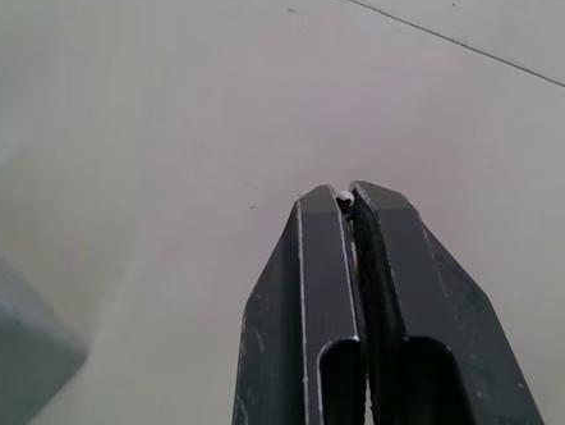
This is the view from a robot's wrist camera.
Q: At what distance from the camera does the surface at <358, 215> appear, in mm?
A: Roughly 84 millimeters
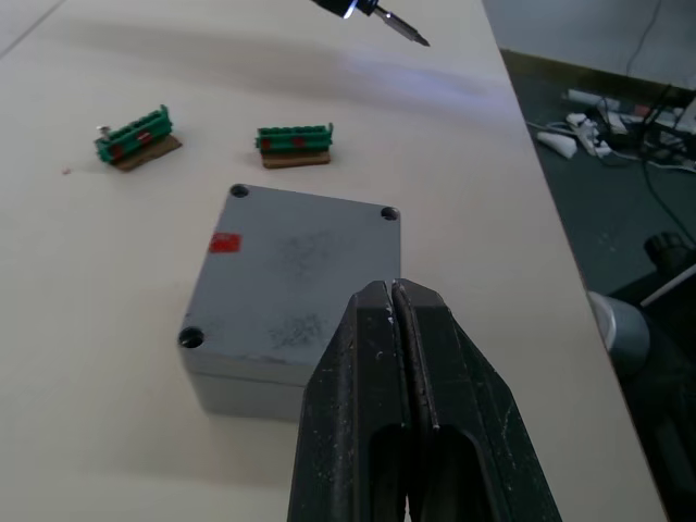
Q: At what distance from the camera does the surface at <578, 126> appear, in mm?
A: Roughly 1395 millimeters
